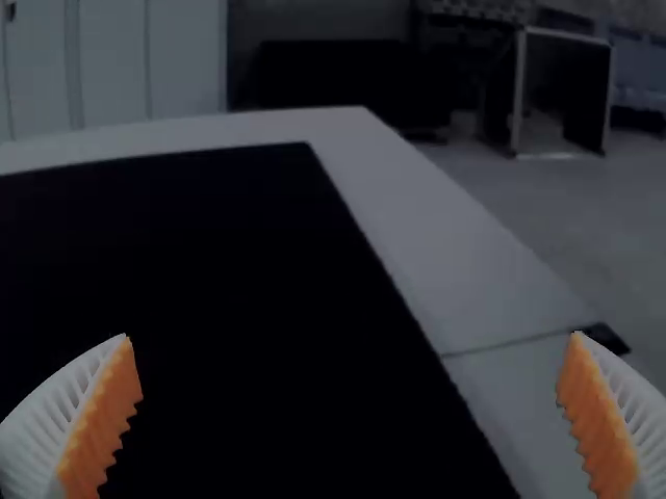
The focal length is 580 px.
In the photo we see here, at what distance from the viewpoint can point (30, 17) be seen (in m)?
2.801

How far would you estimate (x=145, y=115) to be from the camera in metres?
3.376

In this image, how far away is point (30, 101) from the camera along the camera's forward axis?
3.097 metres

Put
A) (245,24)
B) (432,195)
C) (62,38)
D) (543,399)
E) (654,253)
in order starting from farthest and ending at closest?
1. (245,24)
2. (62,38)
3. (654,253)
4. (432,195)
5. (543,399)

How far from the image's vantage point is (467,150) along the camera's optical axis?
10.741 feet

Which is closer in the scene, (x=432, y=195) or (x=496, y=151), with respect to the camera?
(x=432, y=195)

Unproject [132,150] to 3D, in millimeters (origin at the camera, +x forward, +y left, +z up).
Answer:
(892, 347, 184)

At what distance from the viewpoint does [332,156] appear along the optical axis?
34.21 inches

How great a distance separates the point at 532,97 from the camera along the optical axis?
3.232 m

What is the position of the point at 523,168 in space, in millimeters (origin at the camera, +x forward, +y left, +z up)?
(3041, -1023, 510)

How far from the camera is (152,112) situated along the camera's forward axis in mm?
3378

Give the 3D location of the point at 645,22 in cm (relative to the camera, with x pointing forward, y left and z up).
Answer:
(377.1, -258.1, 201.5)

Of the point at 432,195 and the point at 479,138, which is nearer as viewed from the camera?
the point at 432,195

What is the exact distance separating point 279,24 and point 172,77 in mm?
943

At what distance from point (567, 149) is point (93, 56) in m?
3.104

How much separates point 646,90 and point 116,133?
176.88 inches

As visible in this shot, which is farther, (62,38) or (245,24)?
(245,24)

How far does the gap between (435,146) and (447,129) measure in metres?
0.349

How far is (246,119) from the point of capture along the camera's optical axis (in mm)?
1059

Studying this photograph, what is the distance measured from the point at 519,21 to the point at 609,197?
5.929 ft

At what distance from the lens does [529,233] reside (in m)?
2.306

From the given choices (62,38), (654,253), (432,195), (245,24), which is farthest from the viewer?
(245,24)

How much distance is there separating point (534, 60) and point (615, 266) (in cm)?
160.2
